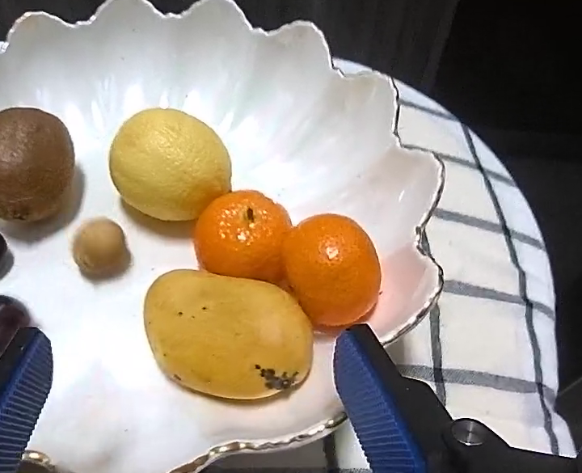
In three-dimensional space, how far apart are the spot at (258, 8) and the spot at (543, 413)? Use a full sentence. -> From the spot at (258, 8) to the spot at (543, 413) it is 74.4 cm.
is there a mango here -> Yes
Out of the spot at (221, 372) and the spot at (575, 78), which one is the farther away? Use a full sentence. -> Between the spot at (221, 372) and the spot at (575, 78), the one lying at greater depth is the spot at (575, 78).
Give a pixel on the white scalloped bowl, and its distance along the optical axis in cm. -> (265, 80), 29.4 cm
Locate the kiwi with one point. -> (22, 165)
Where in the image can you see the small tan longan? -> (99, 244)
